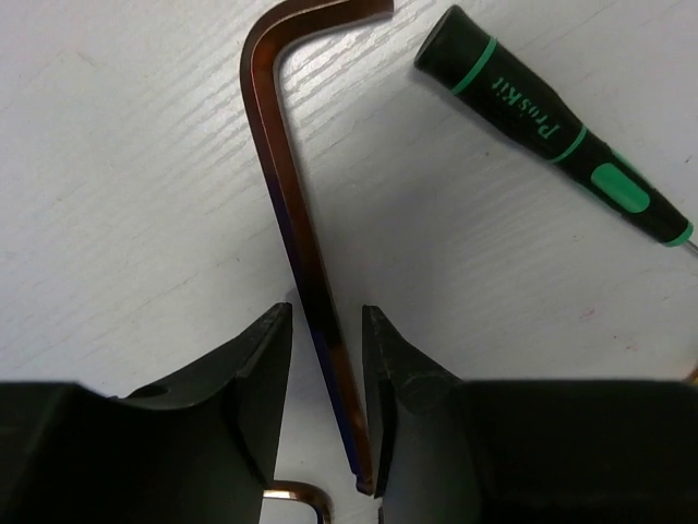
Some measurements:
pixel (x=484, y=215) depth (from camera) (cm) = 13.7
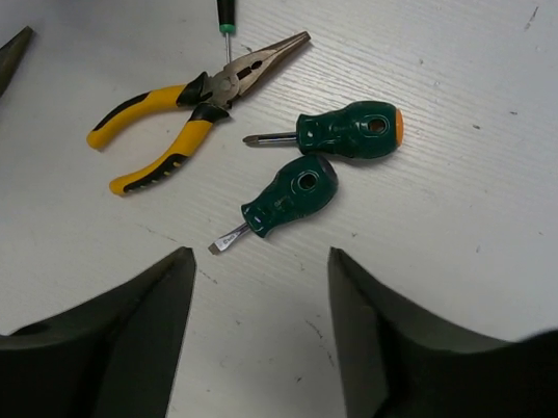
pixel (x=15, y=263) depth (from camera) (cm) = 30.7
